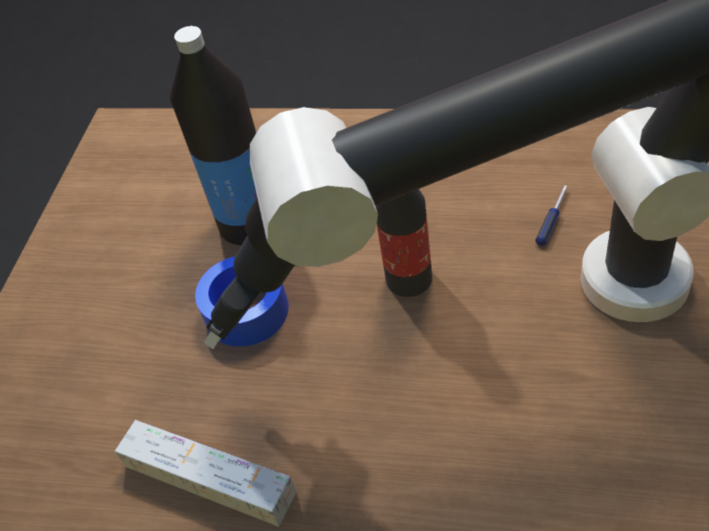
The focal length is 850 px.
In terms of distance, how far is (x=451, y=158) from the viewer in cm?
73.4

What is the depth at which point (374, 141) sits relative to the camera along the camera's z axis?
725 millimetres

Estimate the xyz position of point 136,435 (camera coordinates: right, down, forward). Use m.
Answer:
(-0.243, 0.190, 0.948)

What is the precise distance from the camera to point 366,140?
72.6 cm

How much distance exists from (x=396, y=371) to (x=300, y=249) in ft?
1.03

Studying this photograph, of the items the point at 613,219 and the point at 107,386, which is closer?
the point at 613,219

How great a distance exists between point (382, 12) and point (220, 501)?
2009 millimetres

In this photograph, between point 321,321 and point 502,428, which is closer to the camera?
point 502,428

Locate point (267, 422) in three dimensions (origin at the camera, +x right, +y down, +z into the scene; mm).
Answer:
(-100, 181, 981)

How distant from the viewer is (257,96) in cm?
243.7

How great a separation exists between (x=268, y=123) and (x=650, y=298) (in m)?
0.50

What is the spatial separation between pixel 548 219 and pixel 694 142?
29.3cm

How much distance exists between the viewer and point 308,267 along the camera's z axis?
112.5 cm

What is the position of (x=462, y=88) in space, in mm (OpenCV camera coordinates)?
(93, -153, 738)

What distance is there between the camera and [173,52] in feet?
8.63

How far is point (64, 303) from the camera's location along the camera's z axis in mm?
1140

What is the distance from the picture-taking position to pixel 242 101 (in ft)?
3.33

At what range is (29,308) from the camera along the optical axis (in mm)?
1143

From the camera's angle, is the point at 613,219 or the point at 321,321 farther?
the point at 321,321

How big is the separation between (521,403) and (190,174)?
610mm

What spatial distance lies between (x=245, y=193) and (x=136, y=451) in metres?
0.35
